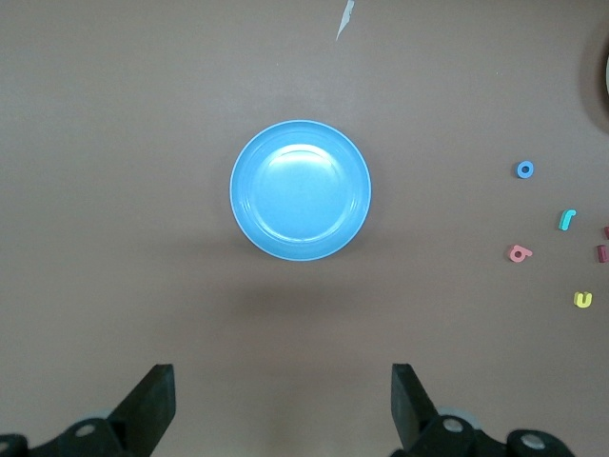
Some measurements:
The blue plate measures 0.197 meters across.
